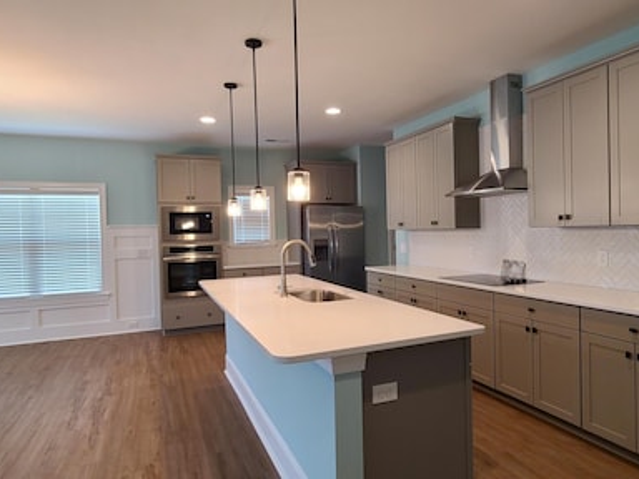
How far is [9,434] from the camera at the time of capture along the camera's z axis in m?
3.27

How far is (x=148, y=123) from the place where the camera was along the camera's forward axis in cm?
527

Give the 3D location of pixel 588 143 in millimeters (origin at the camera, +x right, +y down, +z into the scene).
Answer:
(1741, -620, 2989)

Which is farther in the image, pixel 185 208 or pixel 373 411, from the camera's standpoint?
pixel 185 208

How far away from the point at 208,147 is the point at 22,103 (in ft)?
8.52

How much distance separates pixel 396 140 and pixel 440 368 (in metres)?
3.45

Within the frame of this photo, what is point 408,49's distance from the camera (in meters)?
3.20

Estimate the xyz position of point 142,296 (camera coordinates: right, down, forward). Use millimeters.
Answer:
(-2371, 770, 6419)

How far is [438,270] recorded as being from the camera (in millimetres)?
4826

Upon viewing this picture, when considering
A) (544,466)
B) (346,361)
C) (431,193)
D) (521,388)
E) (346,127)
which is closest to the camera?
(346,361)

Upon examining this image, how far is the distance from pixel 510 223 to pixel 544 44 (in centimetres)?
148

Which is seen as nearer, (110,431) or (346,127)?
(110,431)

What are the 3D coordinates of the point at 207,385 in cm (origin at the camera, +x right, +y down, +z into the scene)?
(-97, 127, 414)

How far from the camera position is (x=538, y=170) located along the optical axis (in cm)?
339

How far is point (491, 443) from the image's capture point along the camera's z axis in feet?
9.30

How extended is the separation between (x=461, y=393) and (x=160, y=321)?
5091 mm

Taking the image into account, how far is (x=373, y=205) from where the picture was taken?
276 inches

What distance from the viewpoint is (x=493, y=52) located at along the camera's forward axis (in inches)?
129

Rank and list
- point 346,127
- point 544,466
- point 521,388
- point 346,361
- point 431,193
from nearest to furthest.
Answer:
point 346,361 → point 544,466 → point 521,388 → point 431,193 → point 346,127

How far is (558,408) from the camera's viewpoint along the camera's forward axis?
2.92 metres

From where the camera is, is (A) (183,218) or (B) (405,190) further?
(A) (183,218)

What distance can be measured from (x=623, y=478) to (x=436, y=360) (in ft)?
4.17

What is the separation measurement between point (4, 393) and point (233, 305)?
2648mm
